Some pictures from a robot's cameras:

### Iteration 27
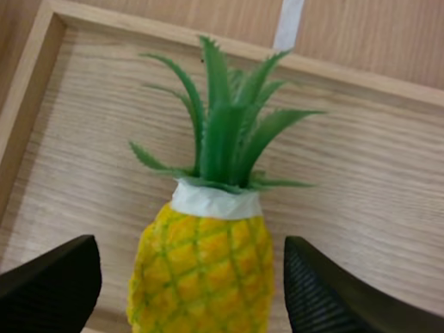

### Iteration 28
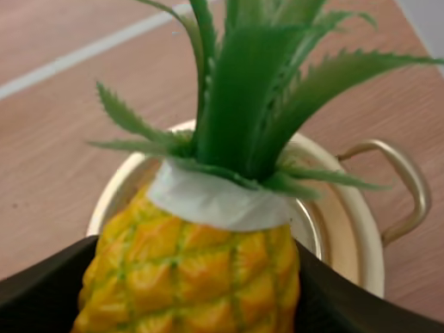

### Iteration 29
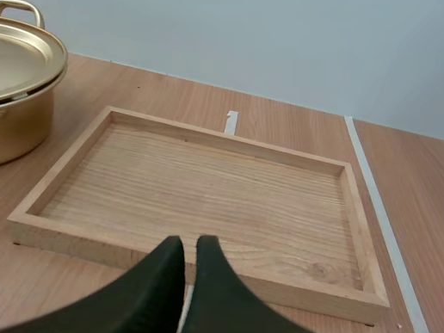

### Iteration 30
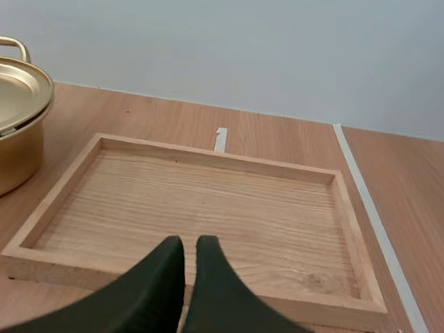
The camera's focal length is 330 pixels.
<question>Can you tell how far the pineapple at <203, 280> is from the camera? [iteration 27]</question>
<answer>0.12m</answer>
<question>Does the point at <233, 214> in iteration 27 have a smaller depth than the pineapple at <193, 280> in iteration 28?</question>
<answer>no</answer>
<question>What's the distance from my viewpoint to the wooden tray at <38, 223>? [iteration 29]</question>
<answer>0.22m</answer>
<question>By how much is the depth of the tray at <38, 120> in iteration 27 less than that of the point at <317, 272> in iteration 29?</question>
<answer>0.07m</answer>
